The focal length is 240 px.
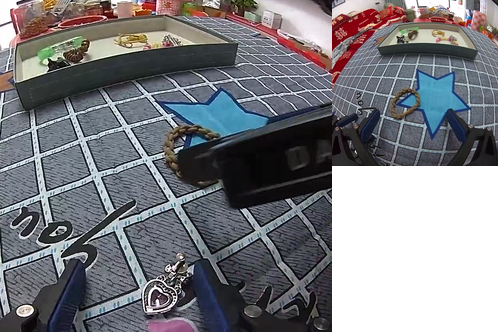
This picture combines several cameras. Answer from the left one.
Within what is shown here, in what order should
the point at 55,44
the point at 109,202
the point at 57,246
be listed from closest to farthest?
1. the point at 57,246
2. the point at 109,202
3. the point at 55,44

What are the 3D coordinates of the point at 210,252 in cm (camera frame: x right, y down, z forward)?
(2.6, 4.8, 12.9)

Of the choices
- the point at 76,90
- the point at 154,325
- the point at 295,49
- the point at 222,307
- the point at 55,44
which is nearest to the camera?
the point at 222,307

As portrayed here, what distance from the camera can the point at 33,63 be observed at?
324mm

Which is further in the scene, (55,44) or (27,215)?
(55,44)

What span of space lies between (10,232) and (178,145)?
0.14 meters

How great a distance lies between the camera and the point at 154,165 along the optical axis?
0.571 feet

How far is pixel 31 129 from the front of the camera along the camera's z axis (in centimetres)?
20.2

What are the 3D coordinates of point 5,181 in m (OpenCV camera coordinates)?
(-0.122, 0.008, 0.156)

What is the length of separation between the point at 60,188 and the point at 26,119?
109 millimetres

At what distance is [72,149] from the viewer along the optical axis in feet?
0.60

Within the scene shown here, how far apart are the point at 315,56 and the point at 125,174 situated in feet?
5.60

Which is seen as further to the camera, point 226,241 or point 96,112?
point 96,112

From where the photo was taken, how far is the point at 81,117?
0.698 ft

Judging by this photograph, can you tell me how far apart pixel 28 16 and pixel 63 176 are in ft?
4.68

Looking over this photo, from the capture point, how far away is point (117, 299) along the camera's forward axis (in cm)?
10.7

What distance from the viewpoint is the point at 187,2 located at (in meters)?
2.27

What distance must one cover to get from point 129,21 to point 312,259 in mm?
461

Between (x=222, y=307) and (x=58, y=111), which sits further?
(x=58, y=111)

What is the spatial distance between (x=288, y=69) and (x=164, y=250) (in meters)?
0.38

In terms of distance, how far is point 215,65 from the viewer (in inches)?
12.36

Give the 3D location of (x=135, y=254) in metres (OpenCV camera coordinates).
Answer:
(-0.016, 0.048, 0.126)

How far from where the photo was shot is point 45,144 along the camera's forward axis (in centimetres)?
18.6
